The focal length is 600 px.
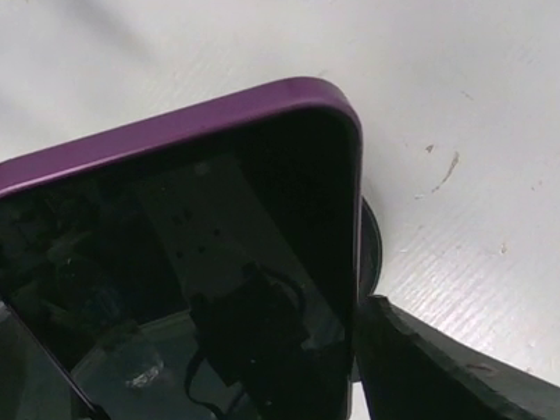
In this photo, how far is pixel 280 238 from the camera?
11.8 cm

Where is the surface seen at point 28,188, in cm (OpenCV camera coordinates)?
(-4.2, -0.4, 9.6)

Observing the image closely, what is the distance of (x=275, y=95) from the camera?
3.88 inches

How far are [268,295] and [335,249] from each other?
1.8cm

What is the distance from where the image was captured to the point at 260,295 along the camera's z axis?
130 mm

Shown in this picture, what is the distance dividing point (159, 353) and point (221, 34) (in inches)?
11.06

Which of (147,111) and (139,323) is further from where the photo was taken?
(147,111)

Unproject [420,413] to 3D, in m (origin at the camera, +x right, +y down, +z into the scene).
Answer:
(0.027, 0.040, 0.120)

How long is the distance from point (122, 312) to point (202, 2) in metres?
0.297

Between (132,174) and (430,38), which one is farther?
(430,38)

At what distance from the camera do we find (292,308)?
5.32 inches

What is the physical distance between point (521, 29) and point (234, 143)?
1.003 feet

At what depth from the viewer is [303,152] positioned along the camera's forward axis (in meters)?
0.104

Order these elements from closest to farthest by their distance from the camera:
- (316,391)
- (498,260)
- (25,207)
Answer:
(25,207) → (316,391) → (498,260)

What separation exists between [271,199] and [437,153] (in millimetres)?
268

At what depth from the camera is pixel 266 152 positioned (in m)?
0.102

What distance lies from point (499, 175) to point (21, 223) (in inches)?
12.08

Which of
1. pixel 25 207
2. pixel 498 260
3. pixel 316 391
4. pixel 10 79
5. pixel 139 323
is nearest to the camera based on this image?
pixel 25 207

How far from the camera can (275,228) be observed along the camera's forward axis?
116 millimetres

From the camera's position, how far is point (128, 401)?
144 millimetres

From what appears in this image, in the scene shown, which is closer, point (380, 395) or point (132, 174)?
point (132, 174)

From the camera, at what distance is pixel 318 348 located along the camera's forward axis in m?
0.148

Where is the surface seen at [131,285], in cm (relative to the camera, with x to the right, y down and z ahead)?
(-3.0, 1.5, 11.8)
